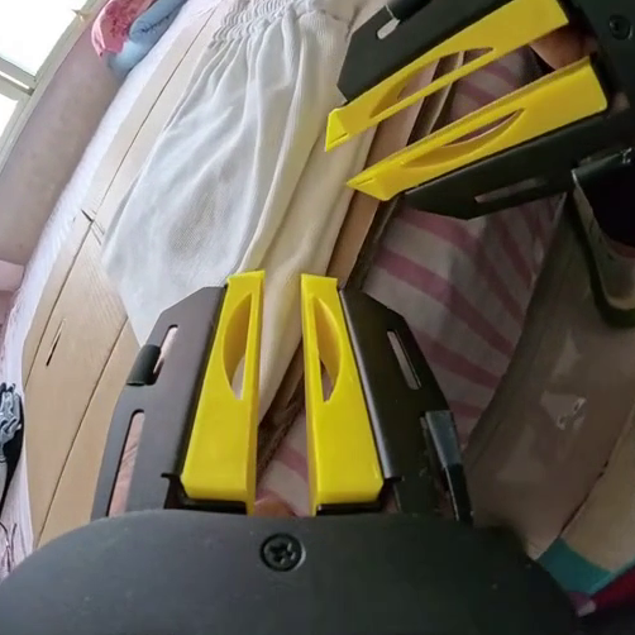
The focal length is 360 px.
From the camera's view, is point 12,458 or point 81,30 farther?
point 81,30

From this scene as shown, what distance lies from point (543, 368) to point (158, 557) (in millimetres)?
910

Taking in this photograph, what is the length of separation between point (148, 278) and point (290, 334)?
188 mm

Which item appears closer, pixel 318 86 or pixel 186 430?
pixel 186 430

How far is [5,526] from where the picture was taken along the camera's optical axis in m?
0.675

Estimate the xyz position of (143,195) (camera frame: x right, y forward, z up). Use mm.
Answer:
(-201, 365, 140)

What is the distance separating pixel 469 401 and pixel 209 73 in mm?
513

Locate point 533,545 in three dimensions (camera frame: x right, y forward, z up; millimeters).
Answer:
(492, 640, -517)

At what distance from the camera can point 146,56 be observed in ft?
4.871

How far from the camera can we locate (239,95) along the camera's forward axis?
1.031 feet

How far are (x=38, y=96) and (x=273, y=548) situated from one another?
106.41 inches

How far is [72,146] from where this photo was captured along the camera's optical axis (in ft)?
5.874

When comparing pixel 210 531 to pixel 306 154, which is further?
pixel 306 154

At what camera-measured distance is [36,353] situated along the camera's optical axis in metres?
0.819

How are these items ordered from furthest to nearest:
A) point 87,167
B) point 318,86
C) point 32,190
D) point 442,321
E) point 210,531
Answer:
point 32,190 > point 87,167 > point 442,321 > point 318,86 > point 210,531

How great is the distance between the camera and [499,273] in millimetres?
325

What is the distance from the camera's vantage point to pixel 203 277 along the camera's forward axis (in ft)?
0.898

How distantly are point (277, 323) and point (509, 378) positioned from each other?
76.8 centimetres

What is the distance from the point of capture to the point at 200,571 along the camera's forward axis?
0.046 meters

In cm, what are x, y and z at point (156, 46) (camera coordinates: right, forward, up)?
(-82.4, 139.8, 142.6)

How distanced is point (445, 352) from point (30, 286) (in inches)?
71.90

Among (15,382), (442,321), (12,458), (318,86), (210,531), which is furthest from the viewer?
(15,382)

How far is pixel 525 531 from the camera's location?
66.5 centimetres
